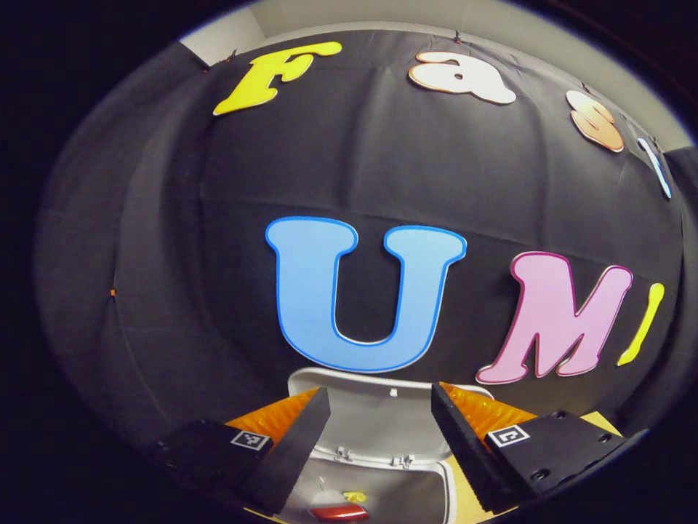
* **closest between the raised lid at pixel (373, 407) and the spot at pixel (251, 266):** the raised lid at pixel (373, 407)
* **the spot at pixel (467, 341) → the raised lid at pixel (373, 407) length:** 261 mm
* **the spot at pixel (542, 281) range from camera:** 295 mm
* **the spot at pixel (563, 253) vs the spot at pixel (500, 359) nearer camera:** the spot at pixel (563, 253)
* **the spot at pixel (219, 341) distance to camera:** 483 mm
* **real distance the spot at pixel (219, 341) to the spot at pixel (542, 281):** 705 mm
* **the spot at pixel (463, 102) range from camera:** 302 mm
